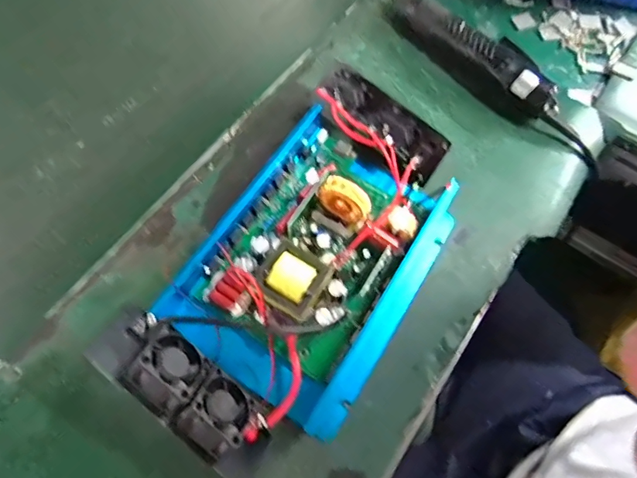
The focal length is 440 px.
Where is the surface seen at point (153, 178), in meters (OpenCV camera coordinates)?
(-0.523, -0.195, 1.371)

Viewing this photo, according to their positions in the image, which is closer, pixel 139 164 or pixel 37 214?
pixel 37 214

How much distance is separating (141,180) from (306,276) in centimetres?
117.2

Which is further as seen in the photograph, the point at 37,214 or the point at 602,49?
the point at 37,214

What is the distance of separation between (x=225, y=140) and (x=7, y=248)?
1.011 meters

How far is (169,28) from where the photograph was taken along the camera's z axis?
4.073ft

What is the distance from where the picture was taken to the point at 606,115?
17.26 inches

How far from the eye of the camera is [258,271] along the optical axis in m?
0.333

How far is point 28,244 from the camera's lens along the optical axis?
115.8 centimetres

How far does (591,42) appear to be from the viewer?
0.482 m

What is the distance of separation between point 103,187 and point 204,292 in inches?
43.12

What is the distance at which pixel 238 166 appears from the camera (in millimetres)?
425

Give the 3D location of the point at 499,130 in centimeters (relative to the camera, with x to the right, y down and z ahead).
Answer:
(18.1, -11.0, 43.6)

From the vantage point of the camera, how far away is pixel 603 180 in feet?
1.634

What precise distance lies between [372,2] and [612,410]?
49.7 centimetres

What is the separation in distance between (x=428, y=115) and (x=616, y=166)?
217 millimetres

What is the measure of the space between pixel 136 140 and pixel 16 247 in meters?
0.441

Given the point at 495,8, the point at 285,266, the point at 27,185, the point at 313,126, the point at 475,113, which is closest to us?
the point at 285,266

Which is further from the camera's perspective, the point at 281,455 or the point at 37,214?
the point at 37,214

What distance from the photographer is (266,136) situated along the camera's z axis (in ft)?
1.420

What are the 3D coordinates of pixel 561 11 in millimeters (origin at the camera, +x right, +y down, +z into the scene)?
(279, -262, 492)

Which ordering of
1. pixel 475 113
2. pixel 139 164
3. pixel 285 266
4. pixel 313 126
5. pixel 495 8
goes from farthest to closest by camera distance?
1. pixel 139 164
2. pixel 495 8
3. pixel 475 113
4. pixel 313 126
5. pixel 285 266

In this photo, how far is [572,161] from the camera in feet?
1.386
